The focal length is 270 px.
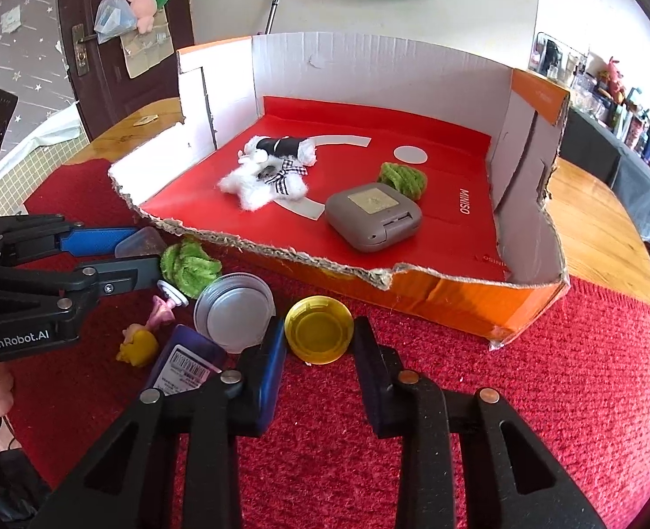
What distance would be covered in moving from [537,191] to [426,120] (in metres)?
0.15

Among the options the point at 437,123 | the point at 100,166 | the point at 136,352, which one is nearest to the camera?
the point at 136,352

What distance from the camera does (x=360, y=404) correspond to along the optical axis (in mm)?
107

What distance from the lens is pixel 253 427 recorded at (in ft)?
0.21

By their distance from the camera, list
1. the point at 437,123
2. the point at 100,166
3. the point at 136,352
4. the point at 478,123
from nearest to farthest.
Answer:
the point at 136,352
the point at 478,123
the point at 437,123
the point at 100,166

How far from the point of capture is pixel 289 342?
11.6cm

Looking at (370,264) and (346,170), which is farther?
(346,170)

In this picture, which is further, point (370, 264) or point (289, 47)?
point (289, 47)

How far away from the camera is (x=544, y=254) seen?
0.328 ft

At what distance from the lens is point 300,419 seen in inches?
4.03

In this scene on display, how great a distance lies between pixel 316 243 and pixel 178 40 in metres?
1.67

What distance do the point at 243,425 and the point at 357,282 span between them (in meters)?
0.08

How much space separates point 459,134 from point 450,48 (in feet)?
0.29

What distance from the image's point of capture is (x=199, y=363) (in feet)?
0.31

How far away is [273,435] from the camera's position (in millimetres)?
98

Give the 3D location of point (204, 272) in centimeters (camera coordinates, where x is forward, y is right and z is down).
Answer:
(12.5, -5.9, 0.4)

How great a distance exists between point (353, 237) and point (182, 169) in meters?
0.18

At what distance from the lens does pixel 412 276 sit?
0.08 m

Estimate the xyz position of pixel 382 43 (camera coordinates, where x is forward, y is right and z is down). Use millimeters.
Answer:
(194, 58, -210)

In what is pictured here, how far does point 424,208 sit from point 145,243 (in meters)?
0.19

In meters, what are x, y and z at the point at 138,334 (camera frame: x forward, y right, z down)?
(0.105, -0.088, 0.034)

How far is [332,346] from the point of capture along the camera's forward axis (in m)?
0.12
